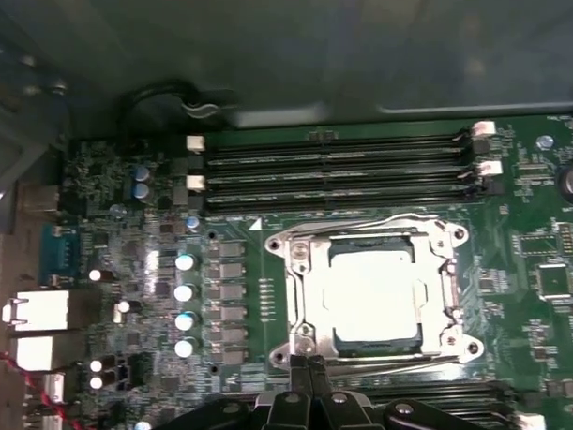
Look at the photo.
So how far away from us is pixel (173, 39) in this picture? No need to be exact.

5 inches

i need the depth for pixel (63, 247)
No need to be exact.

7 inches

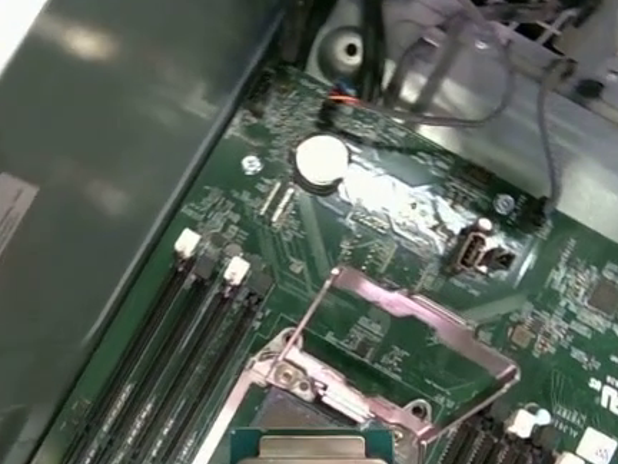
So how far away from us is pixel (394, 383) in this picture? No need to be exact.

8 inches

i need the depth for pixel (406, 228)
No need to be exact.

9 inches

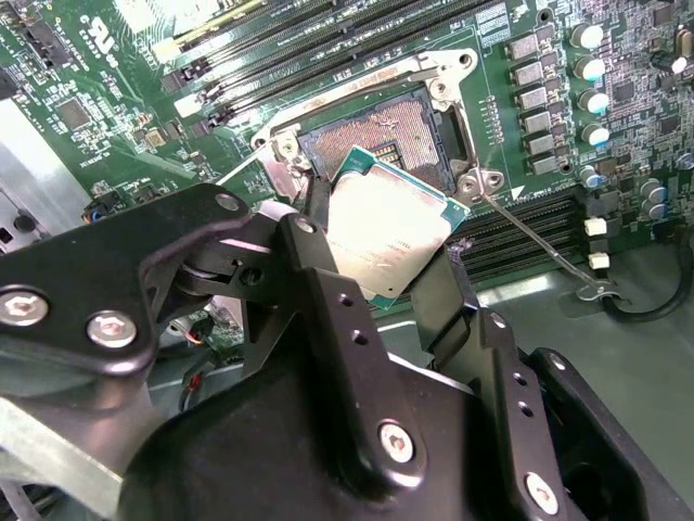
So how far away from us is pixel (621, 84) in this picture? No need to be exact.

7 inches

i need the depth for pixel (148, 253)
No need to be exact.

3 inches

